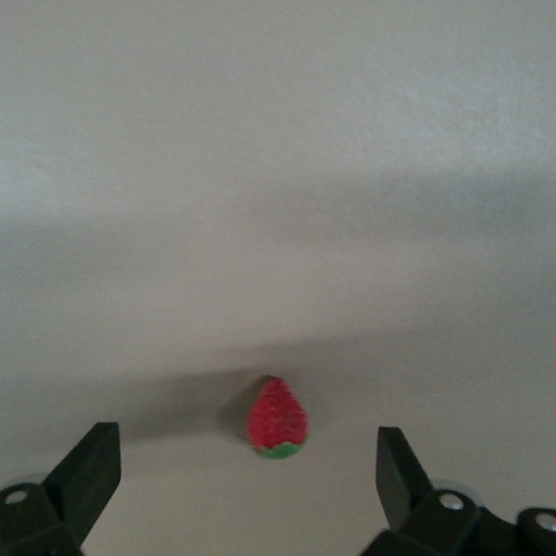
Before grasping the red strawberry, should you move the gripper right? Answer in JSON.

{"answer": true}

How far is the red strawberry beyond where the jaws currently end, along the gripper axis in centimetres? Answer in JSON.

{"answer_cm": 4.0}

